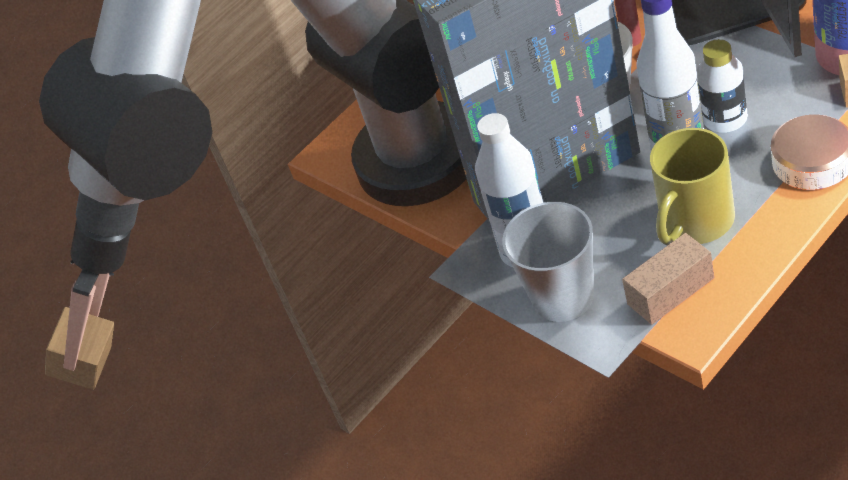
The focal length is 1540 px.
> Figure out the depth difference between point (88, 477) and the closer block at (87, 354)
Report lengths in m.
That's about 0.89 metres.
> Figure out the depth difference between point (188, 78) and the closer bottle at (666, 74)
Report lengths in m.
That's about 0.27 metres.
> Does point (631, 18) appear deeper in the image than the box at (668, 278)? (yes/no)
Yes.
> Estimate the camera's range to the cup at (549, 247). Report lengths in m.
Somewhere near 1.60 metres.
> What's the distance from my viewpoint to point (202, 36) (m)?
1.83 metres, roughly.
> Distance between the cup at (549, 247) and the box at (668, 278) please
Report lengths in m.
Straight line: 0.13 metres.
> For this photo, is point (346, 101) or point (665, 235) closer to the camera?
Closer: point (665, 235)
